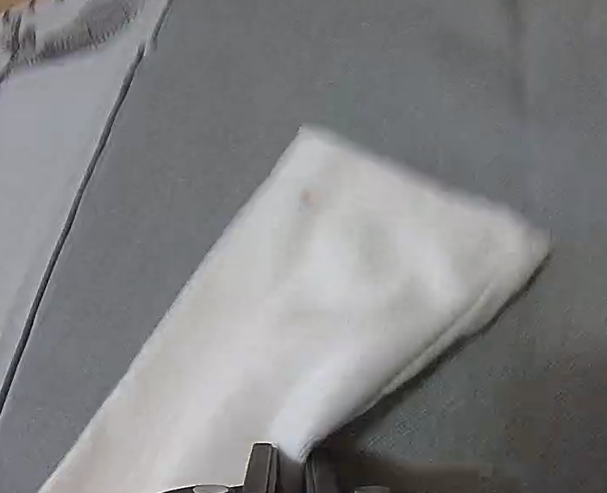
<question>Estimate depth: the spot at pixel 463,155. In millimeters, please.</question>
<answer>226 mm</answer>
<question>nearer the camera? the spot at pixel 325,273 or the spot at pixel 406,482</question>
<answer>The spot at pixel 406,482</answer>
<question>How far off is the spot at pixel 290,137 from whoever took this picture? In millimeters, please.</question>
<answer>263 mm</answer>
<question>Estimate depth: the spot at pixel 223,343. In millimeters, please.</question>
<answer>180 mm</answer>
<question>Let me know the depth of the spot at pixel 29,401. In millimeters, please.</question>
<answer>238 mm</answer>
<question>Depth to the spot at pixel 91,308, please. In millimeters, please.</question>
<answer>253 mm</answer>
